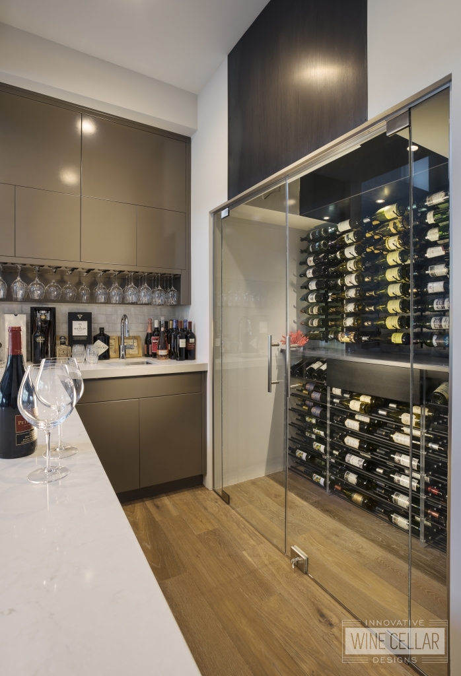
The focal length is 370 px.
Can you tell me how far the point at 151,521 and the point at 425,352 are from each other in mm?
1987

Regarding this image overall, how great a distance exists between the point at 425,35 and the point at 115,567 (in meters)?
1.75

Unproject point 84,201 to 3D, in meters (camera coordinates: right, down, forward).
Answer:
(-1.08, -1.01, 2.74)

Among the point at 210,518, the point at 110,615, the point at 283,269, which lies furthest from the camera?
the point at 210,518

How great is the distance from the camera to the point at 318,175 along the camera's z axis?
1.88 m

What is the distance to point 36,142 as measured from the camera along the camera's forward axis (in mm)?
2566

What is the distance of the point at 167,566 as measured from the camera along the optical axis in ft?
6.49

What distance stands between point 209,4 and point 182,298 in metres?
1.90

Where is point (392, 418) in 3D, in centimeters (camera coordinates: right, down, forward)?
(67, 33, 154)

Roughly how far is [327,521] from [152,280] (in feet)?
7.78

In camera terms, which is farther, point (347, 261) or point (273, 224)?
point (273, 224)

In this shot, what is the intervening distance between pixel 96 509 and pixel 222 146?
262 centimetres

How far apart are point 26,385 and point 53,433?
362 mm

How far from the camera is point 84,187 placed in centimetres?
274

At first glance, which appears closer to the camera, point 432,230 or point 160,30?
point 432,230

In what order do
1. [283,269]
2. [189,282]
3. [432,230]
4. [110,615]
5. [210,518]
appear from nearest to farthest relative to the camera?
[110,615], [432,230], [283,269], [210,518], [189,282]

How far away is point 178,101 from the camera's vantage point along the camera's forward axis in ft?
9.64

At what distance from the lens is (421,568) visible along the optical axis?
53.5 inches

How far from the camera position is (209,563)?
2006 mm

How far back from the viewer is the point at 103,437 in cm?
256

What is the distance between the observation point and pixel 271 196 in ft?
7.17

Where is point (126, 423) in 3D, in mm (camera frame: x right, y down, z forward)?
(-736, 605, 2633)
